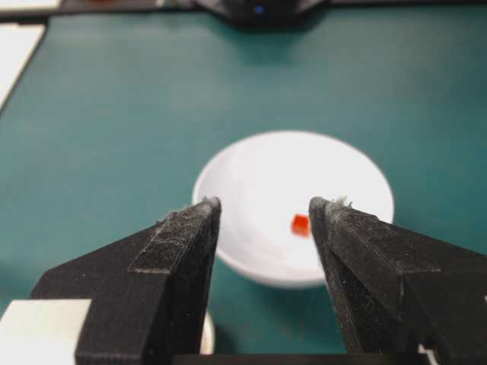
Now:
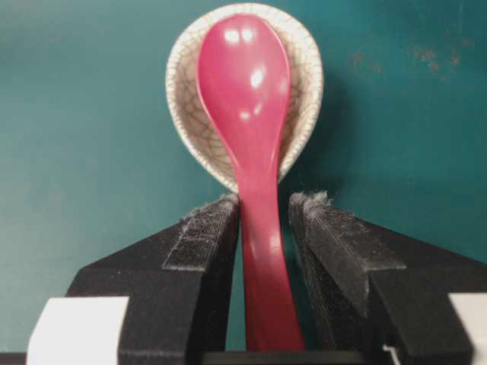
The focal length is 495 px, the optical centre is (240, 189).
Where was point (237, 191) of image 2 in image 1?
out of view
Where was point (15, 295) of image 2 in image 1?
out of view
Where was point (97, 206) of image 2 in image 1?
out of view
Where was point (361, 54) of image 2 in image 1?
[246, 321]
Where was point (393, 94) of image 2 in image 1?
[260, 351]
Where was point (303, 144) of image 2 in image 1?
out of view
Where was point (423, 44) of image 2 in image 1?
[284, 318]
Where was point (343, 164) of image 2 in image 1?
out of view
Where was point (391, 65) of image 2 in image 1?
[263, 330]
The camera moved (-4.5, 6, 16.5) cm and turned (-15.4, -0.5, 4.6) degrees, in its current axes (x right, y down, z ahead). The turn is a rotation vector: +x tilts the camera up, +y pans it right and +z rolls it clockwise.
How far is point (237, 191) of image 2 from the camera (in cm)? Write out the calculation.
Match in image 1: out of view, so can't triangulate
Depth: about 18.4 cm
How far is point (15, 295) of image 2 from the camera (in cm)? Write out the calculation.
Match in image 1: out of view, so can't triangulate
Depth: about 19.0 cm
